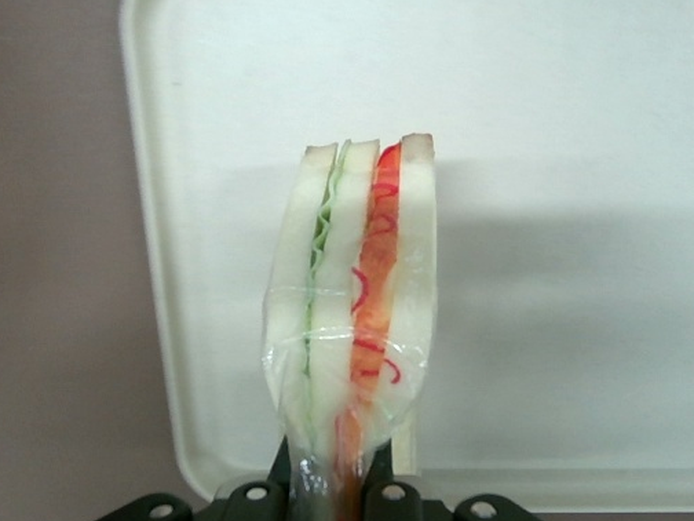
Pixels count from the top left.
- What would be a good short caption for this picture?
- Gripper holding a wrapped sandwich over a tray
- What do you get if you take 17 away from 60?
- 43
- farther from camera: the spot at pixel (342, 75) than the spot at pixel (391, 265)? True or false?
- true
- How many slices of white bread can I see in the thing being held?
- Three
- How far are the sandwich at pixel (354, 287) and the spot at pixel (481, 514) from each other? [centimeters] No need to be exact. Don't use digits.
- eight centimetres
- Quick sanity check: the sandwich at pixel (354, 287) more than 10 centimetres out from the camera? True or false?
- true
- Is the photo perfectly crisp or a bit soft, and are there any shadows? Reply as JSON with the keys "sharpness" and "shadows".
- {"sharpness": "a bit soft", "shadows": true}
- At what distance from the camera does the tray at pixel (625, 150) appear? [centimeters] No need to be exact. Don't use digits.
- twenty-three centimetres
